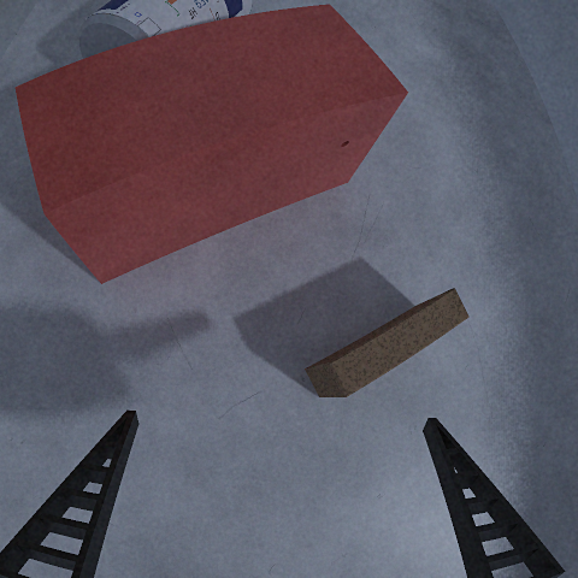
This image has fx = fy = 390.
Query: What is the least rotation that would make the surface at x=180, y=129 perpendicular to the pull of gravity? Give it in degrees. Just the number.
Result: 0
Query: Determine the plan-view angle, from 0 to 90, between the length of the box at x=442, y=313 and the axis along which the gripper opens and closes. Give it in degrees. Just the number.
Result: 29
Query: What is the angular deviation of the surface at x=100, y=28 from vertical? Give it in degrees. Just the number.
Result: 3
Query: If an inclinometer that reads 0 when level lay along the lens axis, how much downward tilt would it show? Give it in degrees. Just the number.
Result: 70
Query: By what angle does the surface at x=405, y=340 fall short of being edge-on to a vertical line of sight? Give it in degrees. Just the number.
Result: 90
